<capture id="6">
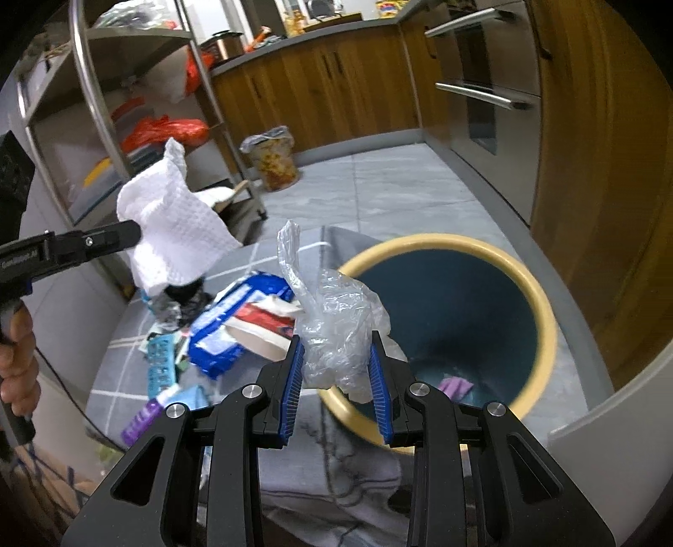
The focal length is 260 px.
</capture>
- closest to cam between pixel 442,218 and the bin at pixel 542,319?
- The bin at pixel 542,319 is in front.
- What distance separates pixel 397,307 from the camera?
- It's 38.1cm away.
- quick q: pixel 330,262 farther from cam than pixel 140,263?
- Yes.
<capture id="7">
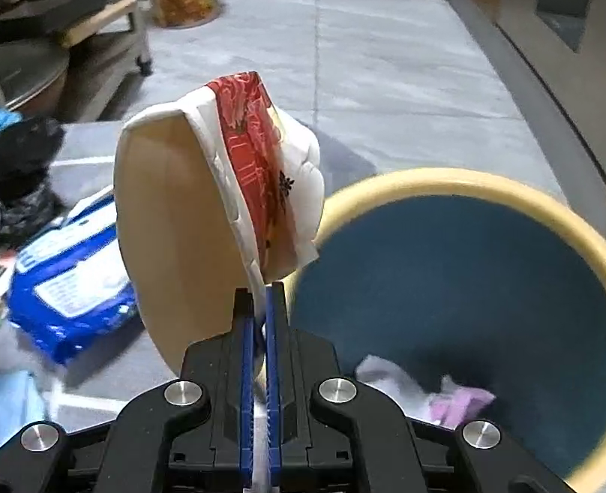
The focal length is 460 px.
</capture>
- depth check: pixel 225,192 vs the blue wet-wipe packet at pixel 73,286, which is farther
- The blue wet-wipe packet at pixel 73,286 sits farther back.
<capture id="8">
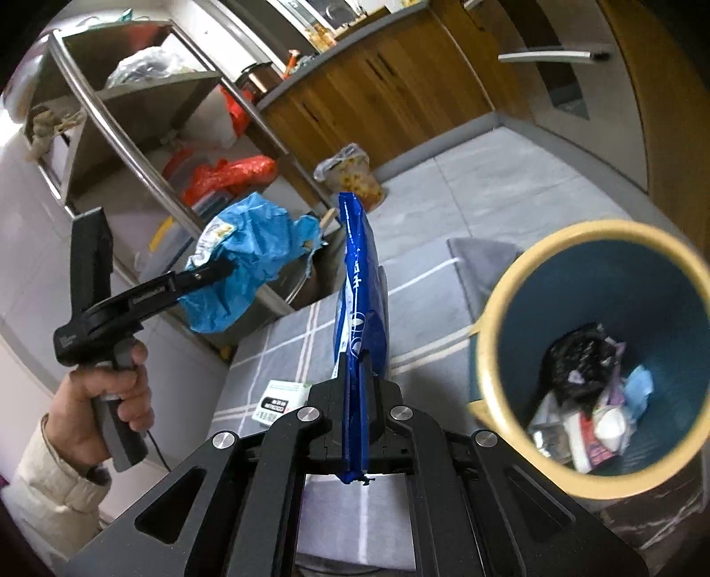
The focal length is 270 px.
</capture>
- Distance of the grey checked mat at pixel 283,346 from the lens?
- Roughly 47.4cm.
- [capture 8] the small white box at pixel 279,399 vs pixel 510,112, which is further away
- Probably pixel 510,112.
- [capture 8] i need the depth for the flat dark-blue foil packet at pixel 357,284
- The depth is 13.5cm.
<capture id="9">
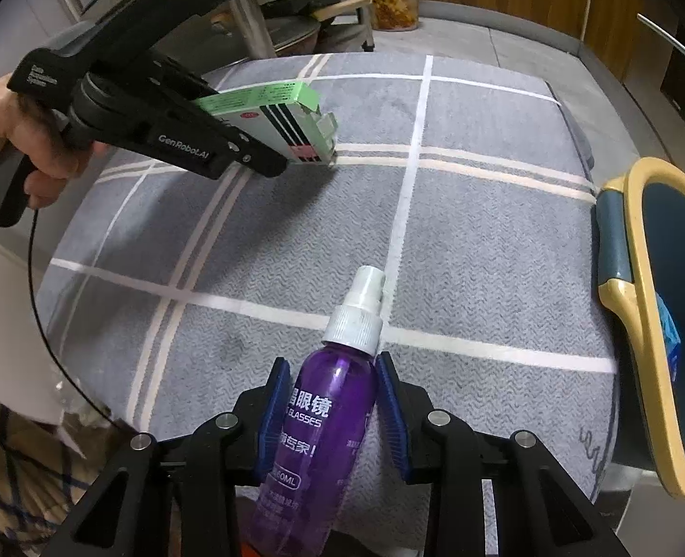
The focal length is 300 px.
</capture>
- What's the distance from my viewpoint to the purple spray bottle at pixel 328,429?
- It's 9.3cm away.
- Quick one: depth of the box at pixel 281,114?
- Depth: 13.5cm.
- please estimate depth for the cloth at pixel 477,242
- 14.5cm, roughly.
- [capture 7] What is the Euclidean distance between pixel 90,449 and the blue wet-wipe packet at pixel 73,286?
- Straight line: 23.5cm.
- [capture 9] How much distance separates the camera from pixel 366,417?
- 10.5cm or so.
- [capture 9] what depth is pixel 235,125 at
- Pixel 235,125 sits about 14.3cm away.
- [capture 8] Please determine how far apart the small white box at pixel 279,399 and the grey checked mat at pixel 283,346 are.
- I'd say 13.6cm.
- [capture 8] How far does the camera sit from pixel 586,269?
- It's 22.4cm away.
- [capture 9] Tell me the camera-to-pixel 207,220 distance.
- 18.4cm.
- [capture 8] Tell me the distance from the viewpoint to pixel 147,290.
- Roughly 15.1cm from the viewpoint.
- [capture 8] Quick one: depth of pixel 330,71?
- I'd say 101.2cm.
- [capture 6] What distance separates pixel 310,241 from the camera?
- Looks like 43.2cm.
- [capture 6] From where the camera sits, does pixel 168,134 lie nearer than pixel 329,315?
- No.
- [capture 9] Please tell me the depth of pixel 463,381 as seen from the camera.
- 11.7cm.
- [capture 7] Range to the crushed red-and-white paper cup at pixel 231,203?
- It's roughly 9.9cm from the lens.
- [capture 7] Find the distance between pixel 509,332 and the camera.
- Around 39.1cm.
